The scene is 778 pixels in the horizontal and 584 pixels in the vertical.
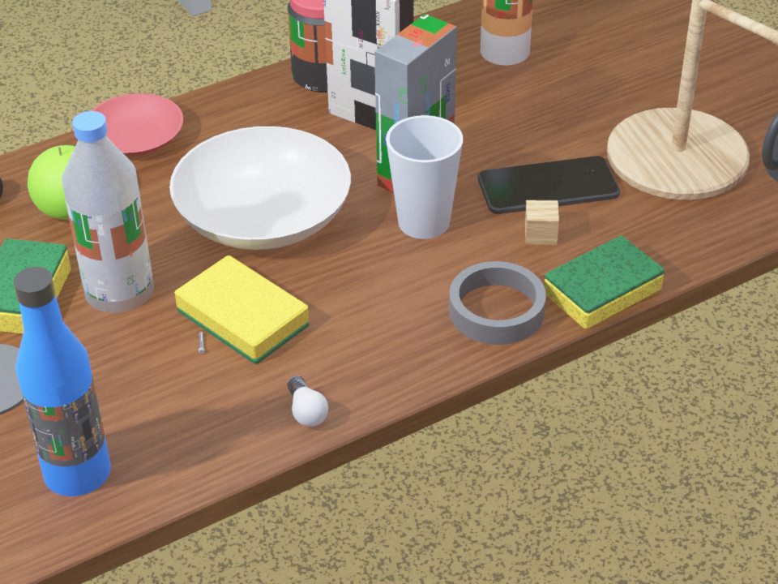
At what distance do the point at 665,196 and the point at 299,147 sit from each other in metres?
0.40

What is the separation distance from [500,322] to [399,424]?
0.474 ft

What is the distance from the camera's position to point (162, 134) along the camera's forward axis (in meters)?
1.71

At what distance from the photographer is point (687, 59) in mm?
1582

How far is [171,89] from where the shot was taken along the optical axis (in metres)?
3.14

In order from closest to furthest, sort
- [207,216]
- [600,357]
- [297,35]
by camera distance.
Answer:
[207,216] → [297,35] → [600,357]

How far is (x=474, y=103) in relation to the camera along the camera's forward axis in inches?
69.12

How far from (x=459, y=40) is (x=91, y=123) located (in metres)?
0.61

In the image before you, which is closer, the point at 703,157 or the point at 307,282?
the point at 307,282

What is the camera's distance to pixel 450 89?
1.60 meters

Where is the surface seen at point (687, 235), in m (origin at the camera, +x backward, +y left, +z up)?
(-1.580, -0.312, 0.059)

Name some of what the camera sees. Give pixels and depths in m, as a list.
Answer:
- box (413, 81): 1.533 m
- bottle (106, 220): 1.423 m

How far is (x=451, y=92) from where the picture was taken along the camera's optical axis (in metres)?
1.61

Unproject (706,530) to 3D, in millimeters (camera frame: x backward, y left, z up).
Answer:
(-2282, -479, -360)

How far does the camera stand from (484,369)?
144.0 centimetres

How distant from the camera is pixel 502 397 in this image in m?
2.49

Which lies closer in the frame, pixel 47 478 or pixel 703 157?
pixel 47 478

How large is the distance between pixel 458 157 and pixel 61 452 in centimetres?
49.8
